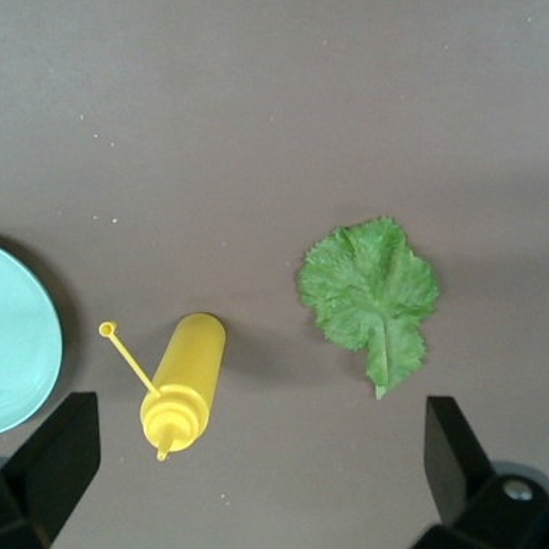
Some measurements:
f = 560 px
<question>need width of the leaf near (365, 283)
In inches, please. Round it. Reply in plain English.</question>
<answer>The estimated width of the leaf near (365, 283) is 4 inches.</answer>
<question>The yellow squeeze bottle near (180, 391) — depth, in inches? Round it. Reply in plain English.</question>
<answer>In camera coordinates, the yellow squeeze bottle near (180, 391) has a depth of 15 inches.</answer>
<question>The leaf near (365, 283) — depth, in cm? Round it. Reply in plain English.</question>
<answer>The leaf near (365, 283) has a depth from the camera of 50 centimetres.</answer>
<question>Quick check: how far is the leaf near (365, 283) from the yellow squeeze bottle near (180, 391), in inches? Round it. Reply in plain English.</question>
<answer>The vector from the leaf near (365, 283) to the yellow squeeze bottle near (180, 391) has a length of 8 inches.</answer>
